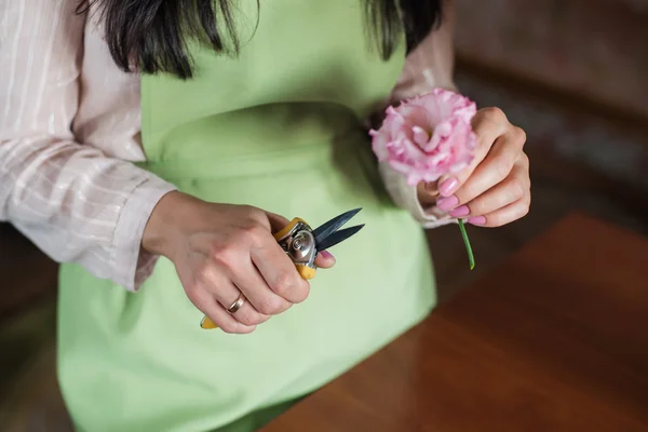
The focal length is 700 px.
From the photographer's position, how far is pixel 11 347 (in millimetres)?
1394

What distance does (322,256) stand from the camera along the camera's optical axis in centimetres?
55

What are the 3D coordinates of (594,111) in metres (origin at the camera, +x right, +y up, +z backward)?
(0.72, 0.28, -1.87)

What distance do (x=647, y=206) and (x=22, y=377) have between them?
1560 millimetres

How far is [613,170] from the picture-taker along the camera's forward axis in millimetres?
1910

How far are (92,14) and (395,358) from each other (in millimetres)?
439

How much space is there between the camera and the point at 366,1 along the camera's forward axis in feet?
2.41

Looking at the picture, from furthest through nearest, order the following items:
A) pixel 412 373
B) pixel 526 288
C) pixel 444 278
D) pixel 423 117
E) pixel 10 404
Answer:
1. pixel 444 278
2. pixel 10 404
3. pixel 526 288
4. pixel 412 373
5. pixel 423 117

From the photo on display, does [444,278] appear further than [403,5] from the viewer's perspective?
Yes

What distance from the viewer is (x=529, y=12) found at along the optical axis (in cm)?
187

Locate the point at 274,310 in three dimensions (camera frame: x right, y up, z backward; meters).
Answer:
(-0.04, -0.07, -0.55)

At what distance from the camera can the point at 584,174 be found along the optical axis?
194 centimetres

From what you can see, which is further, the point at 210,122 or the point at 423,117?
the point at 210,122

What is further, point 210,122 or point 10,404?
point 10,404

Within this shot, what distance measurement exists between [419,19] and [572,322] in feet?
1.25

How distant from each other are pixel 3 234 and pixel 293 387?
1162mm

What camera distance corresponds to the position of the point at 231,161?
2.37ft

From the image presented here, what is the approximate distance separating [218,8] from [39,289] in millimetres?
1109

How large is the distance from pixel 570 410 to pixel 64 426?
90cm

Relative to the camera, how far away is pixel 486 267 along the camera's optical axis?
1.65 m

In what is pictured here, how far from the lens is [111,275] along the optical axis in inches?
26.3

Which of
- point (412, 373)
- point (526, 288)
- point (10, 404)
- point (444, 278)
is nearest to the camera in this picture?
point (412, 373)

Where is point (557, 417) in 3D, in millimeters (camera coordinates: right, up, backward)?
(217, -187, -649)
